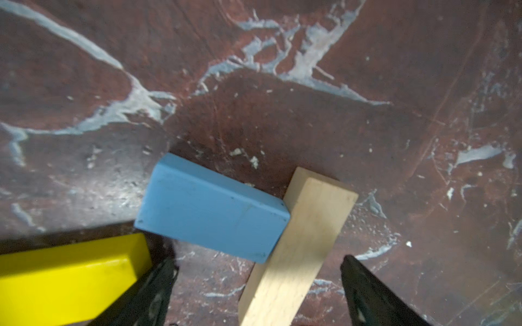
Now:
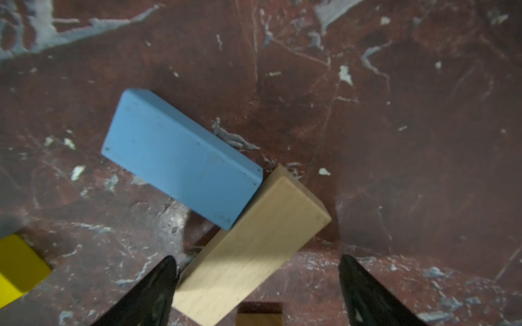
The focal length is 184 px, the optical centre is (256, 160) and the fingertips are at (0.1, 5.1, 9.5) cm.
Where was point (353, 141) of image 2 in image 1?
[432, 231]
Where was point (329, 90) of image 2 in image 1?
[439, 198]
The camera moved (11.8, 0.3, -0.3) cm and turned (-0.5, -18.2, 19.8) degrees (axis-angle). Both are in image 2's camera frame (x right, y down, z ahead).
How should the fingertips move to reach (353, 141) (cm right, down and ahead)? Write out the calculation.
Match in image 1: (432, 231)
Lens distortion: small
Corrected for the turn = (432, 231) rotated by (0.5, 18.2, -19.8) degrees = (627, 155)
Disparity in x = 627 - 353 = 274 px
Pixels from centre = 627 - 256 = 371 px
Depth = (focal length · move right - pixels from centre · move ahead) / disparity = (184 · 11.8 - 371 · (-0.3)) / 274 = (2171.2 - (-111.3)) / 274 = 2282.5 / 274 = 8.3 cm
Right of the camera = (x - centre x) · depth / focal length = (353 - 256) · 8.3 / 184 = 4.4 cm
Down from the camera = (y - centre y) · depth / focal length = (141 - 160) · 8.3 / 184 = -0.9 cm
From the fingertips = (right, down, depth) - fingertips = (4.4, -0.9, 8.3) - (0.1, 5.1, 9.5) = (4.3, -6.0, -1.2) cm
If I closed now, would that point be between the fingertips? no
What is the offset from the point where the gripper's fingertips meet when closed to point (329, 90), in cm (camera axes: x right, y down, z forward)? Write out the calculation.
Match in image 1: (439, 198)
Lens distortion: small
Corrected for the turn = (439, 198) rotated by (0.5, 18.2, -19.8) degrees = (621, 103)
Disparity in x = 621 - 329 = 292 px
Pixels from centre = 621 - 256 = 365 px
Depth = (focal length · move right - pixels from centre · move ahead) / disparity = (184 · 11.8 - 365 · (-0.3)) / 292 = (2171.2 - (-109.5)) / 292 = 2280.7 / 292 = 7.8 cm
Right of the camera ≈ 3.1 cm
Down from the camera ≈ -2.8 cm
From the fingertips = (right, down, depth) - fingertips = (3.1, -2.8, 7.8) - (0.1, 5.1, 9.5) = (3.0, -7.9, -1.7) cm
If I closed now, would that point be between the fingertips? no
